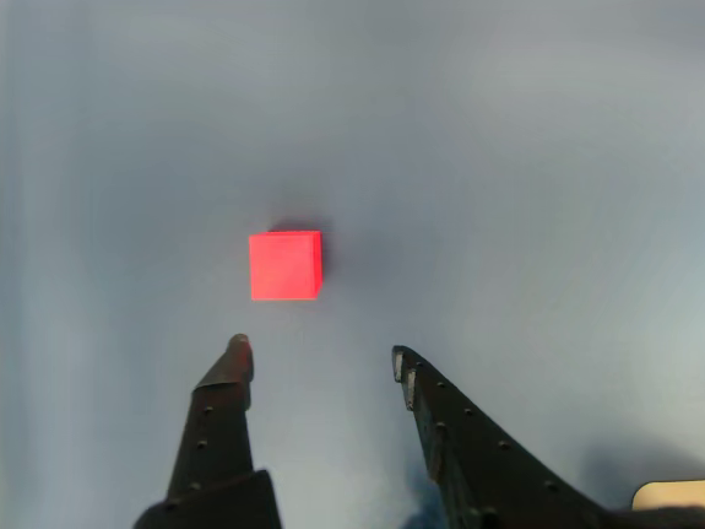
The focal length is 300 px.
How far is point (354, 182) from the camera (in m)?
0.179
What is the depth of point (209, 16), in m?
0.175
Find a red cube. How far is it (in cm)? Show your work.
Location: (285, 266)
Opposite edges: (286, 231), (286, 300)
Size in the image = 300 - 231 = 69 px
True size ~ 3.6 cm
Depth = focal length * true size / size in the image = 300 * 3.6 / 69 = 15.7 cm
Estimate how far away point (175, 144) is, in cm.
18.5
